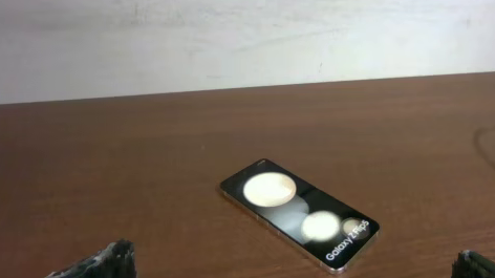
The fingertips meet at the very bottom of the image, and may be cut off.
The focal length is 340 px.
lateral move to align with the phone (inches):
right by 0.9
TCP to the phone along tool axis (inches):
7.3
